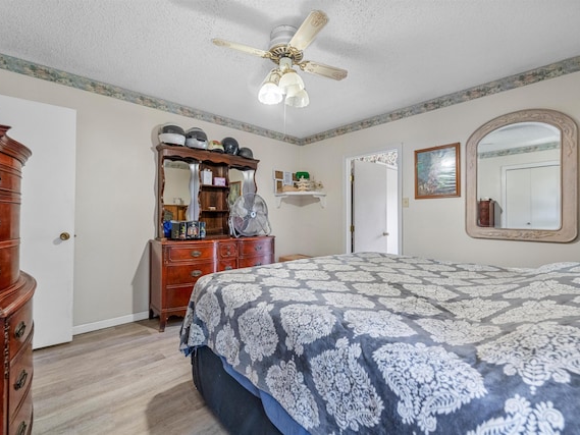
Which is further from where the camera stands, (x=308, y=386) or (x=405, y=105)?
(x=405, y=105)

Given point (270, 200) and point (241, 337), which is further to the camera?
point (270, 200)

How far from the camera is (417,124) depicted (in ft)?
9.95

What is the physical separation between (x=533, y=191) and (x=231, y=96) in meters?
3.00

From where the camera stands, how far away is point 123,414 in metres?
1.52

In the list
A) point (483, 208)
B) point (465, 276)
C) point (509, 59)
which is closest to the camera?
point (465, 276)

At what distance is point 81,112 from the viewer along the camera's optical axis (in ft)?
8.35

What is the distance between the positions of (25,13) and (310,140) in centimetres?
321

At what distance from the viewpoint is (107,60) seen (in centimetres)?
225

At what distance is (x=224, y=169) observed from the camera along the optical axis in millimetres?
3503

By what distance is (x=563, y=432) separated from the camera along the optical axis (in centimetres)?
48

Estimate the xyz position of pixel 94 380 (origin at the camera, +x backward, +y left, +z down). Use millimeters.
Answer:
(-1830, 1311, 1092)

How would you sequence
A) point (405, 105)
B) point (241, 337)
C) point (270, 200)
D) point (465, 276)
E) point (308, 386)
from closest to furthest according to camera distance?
1. point (308, 386)
2. point (241, 337)
3. point (465, 276)
4. point (405, 105)
5. point (270, 200)

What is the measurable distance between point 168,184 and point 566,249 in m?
3.77

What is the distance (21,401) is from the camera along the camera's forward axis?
43.4 inches

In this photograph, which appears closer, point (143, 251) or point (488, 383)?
point (488, 383)

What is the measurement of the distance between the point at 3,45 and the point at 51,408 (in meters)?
2.57

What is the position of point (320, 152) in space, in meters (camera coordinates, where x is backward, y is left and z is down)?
(-4.11, -0.47, -1.00)

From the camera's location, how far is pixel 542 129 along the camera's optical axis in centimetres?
228

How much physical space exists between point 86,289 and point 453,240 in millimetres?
3667

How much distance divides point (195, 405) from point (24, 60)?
2.99 metres

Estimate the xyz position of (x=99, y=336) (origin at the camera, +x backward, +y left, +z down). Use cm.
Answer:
(-250, 175, 109)

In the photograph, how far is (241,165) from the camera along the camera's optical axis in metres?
3.51
